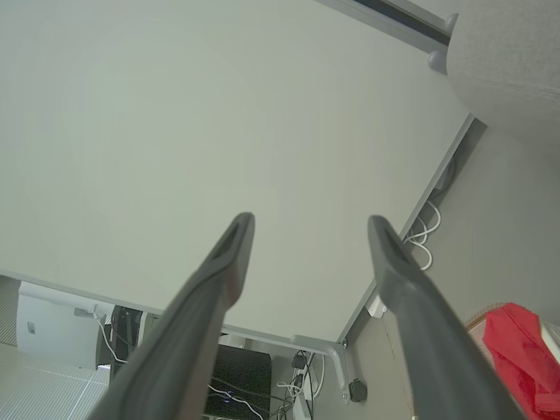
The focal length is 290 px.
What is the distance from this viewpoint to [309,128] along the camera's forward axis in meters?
0.69

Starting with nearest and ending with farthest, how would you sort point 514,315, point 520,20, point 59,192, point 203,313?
point 203,313 → point 520,20 → point 514,315 → point 59,192

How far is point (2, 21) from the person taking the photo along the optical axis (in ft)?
2.02

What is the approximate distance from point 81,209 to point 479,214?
1030 mm

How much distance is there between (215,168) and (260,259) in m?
0.30

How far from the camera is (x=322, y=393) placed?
48.23 inches

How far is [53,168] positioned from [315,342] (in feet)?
3.11

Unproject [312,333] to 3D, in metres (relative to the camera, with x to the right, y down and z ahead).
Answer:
(0.116, 0.447, 1.024)

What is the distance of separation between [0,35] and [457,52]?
0.89 m

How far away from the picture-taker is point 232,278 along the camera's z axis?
0.276 feet

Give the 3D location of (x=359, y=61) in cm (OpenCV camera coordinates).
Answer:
(17.8, -33.5, 62.2)

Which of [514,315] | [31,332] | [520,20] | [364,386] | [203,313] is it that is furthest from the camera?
[31,332]

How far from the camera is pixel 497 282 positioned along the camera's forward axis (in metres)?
0.54

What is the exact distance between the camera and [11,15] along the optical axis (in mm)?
609

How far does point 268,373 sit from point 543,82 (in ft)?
8.10

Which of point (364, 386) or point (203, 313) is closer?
point (203, 313)

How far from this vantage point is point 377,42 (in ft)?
1.98

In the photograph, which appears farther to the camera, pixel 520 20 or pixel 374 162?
pixel 374 162

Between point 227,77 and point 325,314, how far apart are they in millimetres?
783

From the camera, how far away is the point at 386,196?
0.77m

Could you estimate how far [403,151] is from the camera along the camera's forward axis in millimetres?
710

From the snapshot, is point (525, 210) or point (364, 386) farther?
point (364, 386)

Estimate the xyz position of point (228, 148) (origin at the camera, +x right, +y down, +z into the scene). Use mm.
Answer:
(-126, -153, 727)
